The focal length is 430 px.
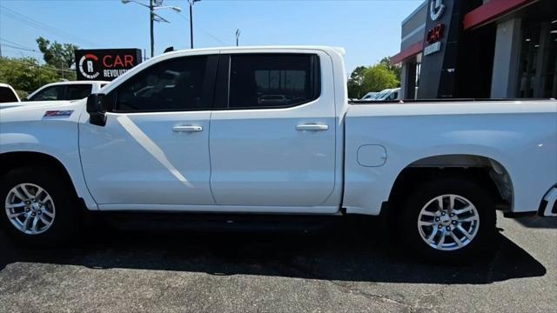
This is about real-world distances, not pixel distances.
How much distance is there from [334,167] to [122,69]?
63.7 feet

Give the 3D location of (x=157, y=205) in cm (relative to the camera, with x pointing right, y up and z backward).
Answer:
(-117, -47, -411)

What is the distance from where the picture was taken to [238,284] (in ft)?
11.8

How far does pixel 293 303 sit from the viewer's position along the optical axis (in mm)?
3295

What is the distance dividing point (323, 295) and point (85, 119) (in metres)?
2.69

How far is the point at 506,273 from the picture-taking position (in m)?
3.84

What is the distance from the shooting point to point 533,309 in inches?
126

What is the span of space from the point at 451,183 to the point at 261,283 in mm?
1905

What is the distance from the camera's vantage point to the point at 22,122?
4.07 meters

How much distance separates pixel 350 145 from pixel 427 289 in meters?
1.36

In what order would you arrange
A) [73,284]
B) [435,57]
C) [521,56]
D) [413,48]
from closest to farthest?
[73,284] → [521,56] → [435,57] → [413,48]

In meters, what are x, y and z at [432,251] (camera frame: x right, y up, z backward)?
(1.42, -0.88, -3.93)

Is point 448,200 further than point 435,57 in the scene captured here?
No

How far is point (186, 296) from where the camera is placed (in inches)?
134

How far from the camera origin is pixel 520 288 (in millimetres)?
3564

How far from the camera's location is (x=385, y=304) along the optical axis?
3297 millimetres

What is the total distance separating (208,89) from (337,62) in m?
1.23

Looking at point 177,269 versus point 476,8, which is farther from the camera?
point 476,8

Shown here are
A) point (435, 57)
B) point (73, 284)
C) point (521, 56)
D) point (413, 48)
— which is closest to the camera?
point (73, 284)

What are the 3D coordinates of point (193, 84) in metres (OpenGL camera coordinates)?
(-0.81, 0.69, -4.07)

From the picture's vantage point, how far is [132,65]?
21250 mm

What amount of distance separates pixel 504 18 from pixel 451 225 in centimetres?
1232

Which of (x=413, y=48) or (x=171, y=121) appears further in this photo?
(x=413, y=48)
